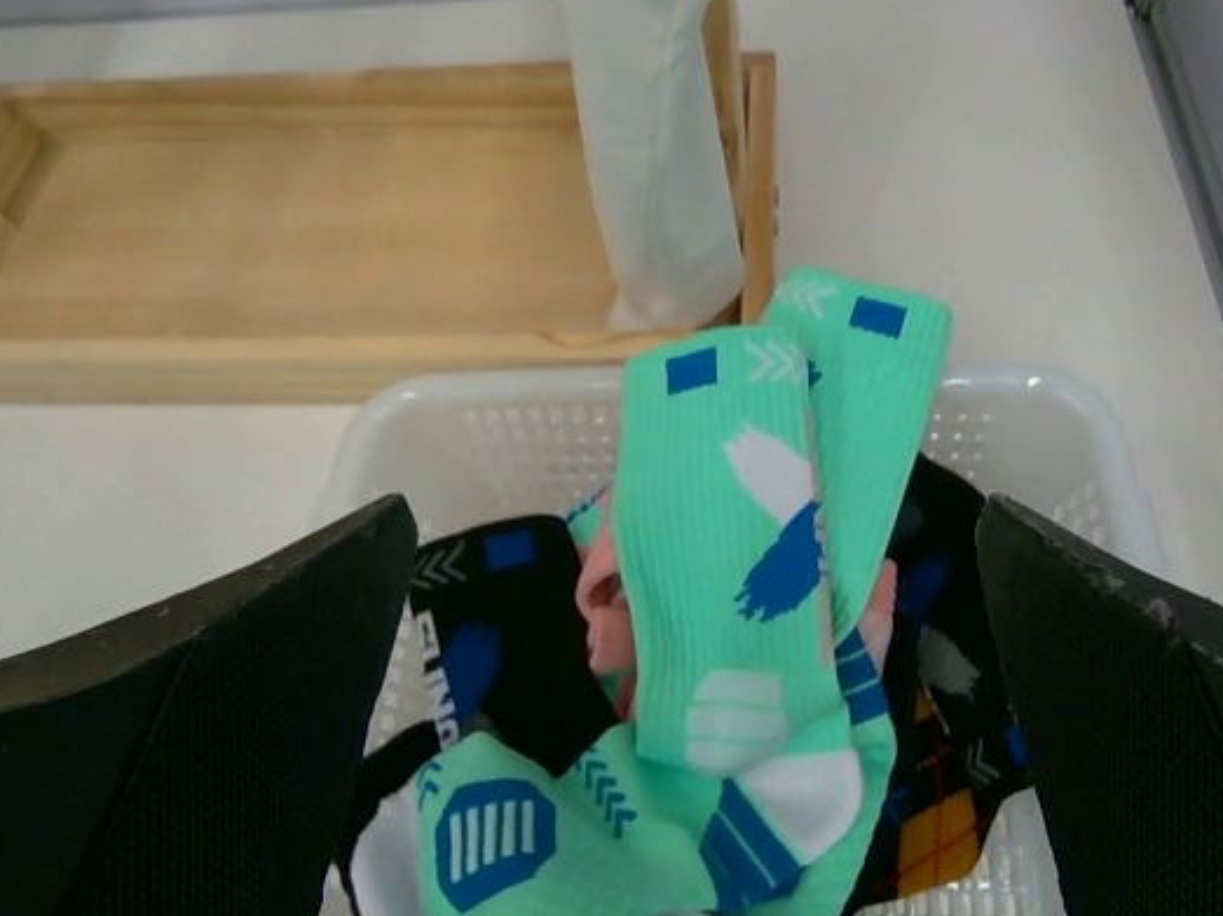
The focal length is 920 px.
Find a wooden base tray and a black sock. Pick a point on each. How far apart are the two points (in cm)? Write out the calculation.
Wooden base tray: pixel (228, 237), depth ≈ 62.2 cm
Black sock: pixel (497, 617), depth ≈ 41.4 cm
Gap in the image plane ≈ 31.1 cm
Depth gap = 62.2 - 41.4 = 20.8 cm
Total distance = √(gap in the image plane² + depth gap²) = √(31.1² + 20.8²) = 37.4 cm
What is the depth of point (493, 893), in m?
0.317
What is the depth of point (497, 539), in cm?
43.4
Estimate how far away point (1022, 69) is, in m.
0.652
